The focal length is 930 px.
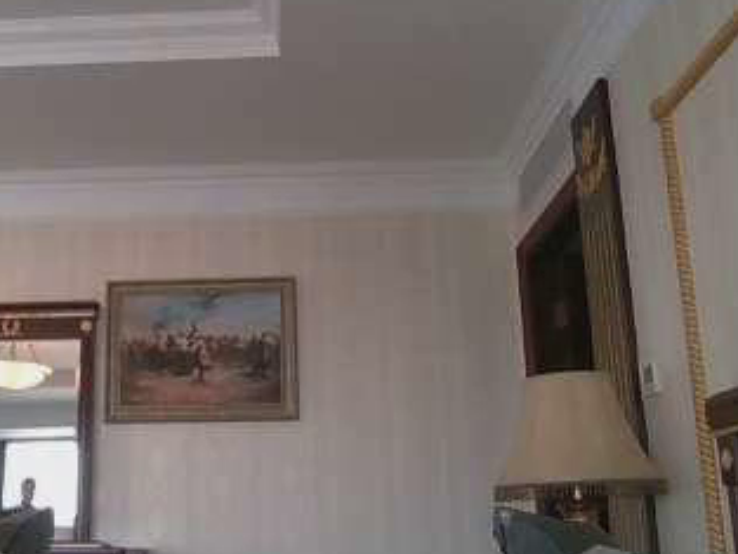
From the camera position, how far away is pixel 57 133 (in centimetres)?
352.9

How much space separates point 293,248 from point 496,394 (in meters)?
1.02

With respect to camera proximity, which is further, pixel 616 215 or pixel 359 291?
pixel 359 291

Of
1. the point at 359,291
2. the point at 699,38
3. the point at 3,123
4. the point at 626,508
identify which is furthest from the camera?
the point at 359,291

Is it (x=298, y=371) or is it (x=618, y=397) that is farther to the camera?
(x=298, y=371)

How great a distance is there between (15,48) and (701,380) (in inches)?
91.15

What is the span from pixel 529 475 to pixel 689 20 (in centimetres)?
116.8

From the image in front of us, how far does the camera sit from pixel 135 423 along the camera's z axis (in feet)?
11.97

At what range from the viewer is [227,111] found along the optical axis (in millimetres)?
3465

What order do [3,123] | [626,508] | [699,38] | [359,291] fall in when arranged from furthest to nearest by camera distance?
[359,291]
[3,123]
[626,508]
[699,38]

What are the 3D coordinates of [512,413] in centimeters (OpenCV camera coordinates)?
(56.0, 54.9, 379.3)

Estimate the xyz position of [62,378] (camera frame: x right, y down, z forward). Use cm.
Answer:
(-125.1, 41.4, 363.4)

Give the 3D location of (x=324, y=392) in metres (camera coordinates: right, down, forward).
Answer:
(-0.189, 0.470, 3.753)

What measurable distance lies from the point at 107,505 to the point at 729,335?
2.42 m

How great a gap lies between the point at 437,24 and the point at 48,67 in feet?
4.26

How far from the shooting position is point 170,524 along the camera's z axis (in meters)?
3.55

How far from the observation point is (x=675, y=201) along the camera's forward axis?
2416 mm

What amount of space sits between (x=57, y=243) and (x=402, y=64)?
1.66 m

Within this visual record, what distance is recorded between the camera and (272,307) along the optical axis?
3.83m

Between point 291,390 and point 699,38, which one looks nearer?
point 699,38

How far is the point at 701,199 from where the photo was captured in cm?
229.2

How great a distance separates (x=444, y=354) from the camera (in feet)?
12.61

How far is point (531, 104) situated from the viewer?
139.49 inches
